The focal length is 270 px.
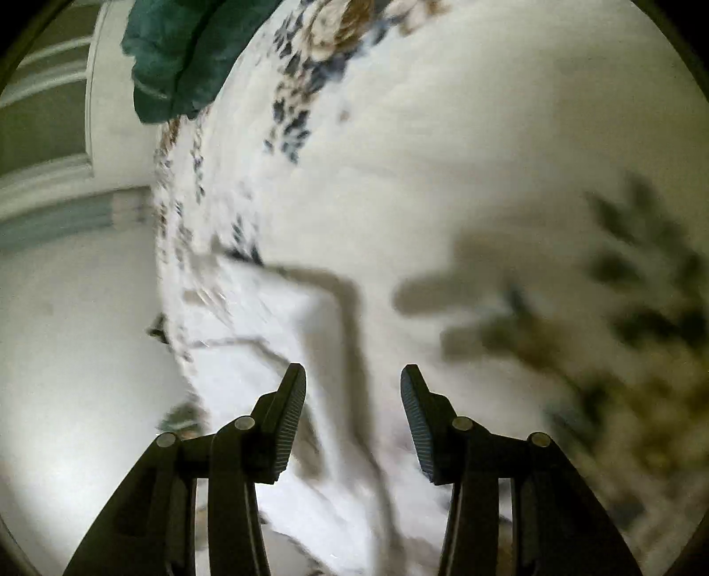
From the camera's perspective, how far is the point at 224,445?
0.216ft

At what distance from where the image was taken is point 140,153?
1153 mm

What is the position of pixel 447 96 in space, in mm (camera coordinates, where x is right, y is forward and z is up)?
(49, 108, 107)

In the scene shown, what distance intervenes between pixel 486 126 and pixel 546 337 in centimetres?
10.2

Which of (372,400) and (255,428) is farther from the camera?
(372,400)

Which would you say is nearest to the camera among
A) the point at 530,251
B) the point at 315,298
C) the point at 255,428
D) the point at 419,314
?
the point at 255,428

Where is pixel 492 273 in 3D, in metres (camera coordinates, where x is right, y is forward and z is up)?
(0.065, 0.117, 0.013)

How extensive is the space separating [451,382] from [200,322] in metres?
0.49

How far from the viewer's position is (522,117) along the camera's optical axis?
86mm

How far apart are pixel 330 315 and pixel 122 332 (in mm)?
2237

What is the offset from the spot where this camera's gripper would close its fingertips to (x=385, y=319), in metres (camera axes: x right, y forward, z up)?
(0.019, 0.041, 0.025)

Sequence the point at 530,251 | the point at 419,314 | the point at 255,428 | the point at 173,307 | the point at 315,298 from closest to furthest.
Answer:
the point at 255,428, the point at 530,251, the point at 419,314, the point at 315,298, the point at 173,307

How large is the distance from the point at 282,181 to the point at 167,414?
2292 mm

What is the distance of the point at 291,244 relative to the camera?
0.743 feet

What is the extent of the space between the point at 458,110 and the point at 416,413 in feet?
0.46

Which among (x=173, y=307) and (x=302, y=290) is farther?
(x=173, y=307)

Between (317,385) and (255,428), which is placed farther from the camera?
(317,385)

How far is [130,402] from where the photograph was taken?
4.910 feet

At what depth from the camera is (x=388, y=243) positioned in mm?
158

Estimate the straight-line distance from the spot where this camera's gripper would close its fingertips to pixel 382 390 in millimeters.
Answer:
62

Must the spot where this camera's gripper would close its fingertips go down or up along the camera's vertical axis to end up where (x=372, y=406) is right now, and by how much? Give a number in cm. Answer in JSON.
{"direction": "down", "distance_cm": 4.1}

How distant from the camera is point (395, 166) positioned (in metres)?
0.14

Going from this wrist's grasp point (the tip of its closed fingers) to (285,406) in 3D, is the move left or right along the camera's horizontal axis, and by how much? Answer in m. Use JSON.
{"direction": "left", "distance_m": 0.025}

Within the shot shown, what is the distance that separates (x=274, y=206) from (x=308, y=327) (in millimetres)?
118

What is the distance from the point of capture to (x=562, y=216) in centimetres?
8.7

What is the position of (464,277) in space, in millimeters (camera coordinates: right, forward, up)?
(55, 128, 12)

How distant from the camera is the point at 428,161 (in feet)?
0.42
